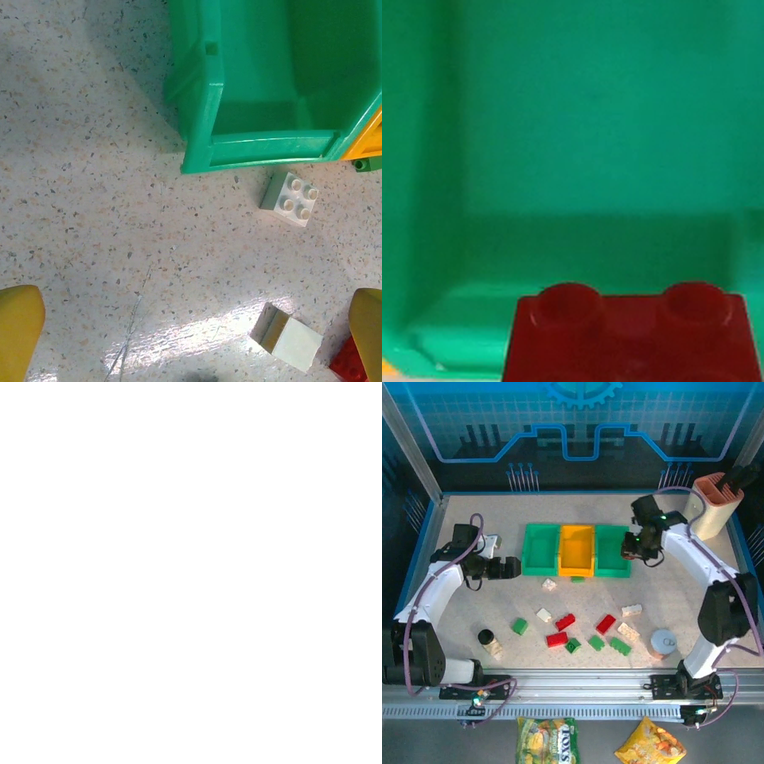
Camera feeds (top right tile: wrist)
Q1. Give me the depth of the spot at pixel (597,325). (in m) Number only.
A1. 0.086

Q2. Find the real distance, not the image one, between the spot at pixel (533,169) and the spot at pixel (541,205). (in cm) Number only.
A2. 1.2

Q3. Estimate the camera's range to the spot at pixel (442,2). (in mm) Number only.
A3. 224

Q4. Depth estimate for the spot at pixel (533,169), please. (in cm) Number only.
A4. 23.2

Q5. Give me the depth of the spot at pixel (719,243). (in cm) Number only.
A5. 21.4

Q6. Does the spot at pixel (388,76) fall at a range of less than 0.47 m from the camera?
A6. yep

